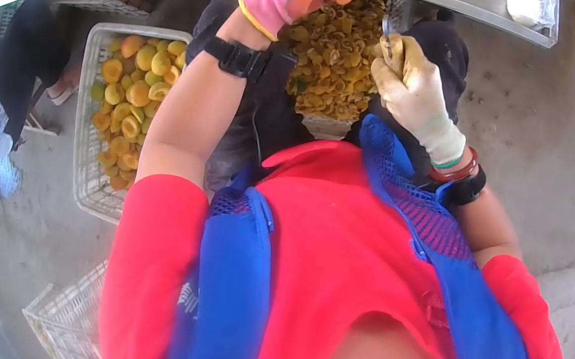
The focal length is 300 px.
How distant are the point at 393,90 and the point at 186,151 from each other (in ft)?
0.783

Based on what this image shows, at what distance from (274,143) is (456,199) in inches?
11.28

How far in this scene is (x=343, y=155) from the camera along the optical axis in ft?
1.391

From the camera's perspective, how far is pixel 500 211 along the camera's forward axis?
324 millimetres

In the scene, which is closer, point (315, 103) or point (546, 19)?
point (546, 19)

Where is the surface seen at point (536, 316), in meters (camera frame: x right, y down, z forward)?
(0.199, 0.123, 0.170)

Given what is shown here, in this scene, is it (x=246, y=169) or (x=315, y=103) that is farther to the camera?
(x=315, y=103)

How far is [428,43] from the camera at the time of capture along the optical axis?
407 millimetres

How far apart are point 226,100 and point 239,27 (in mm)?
83

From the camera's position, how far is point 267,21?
30.4 cm

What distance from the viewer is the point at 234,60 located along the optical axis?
0.311 m

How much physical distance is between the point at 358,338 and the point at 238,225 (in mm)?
124

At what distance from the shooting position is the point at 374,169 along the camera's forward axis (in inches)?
15.35

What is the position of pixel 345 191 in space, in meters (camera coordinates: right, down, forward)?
(0.059, 0.013, 0.303)

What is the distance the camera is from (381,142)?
1.373 ft

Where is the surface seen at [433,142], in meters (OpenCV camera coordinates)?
(0.165, -0.041, 0.314)

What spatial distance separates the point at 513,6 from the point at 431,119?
0.402 meters

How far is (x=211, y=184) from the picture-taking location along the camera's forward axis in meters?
0.549

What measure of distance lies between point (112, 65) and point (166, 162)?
0.603 metres

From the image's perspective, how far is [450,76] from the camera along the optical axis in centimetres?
40.9
